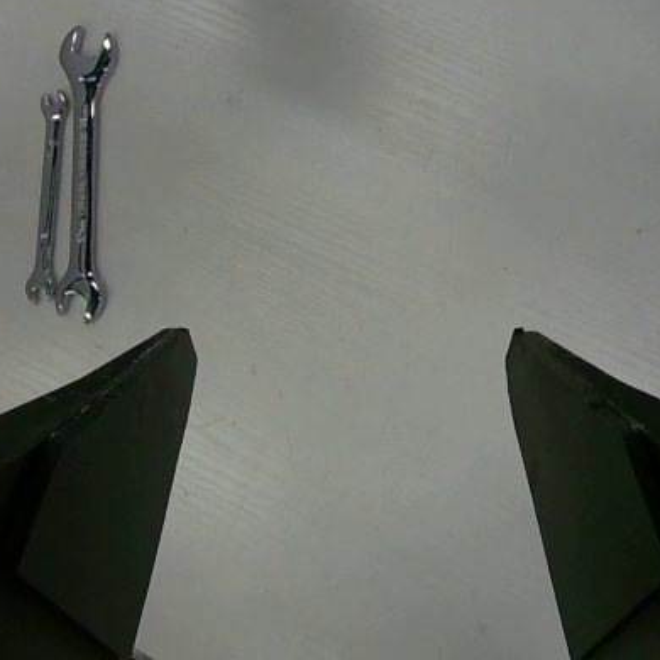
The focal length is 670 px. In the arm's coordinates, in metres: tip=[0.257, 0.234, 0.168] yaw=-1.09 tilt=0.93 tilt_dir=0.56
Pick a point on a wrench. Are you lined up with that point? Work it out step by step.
Wrench: pixel (87, 71)
Going straight down, the gripper lands at: (392, 320)
Error right in the image ≈ -0.154 m
Error up in the image ≈ 0.127 m
Image right, in the arm's axes = (cos(yaw), sin(yaw)) = (cos(-1.09), sin(-1.09)) = (0.462, -0.887)
Image up, in the arm's axes = (-sin(yaw), cos(yaw)) = (0.887, 0.462)
Move = error right × image right + error up × image up = -0.154 × (0.462, -0.887) + 0.127 × (0.887, 0.462) = (0.042, 0.195) m
Goal = tip + move = (0.257, 0.234) + (0.042, 0.195) = (0.299, 0.429) m
Distance to move = √(0.042² + 0.195²) = 0.199 m
Lined up (within 0.02 m)? 0.199 ≥ 0.02, so no
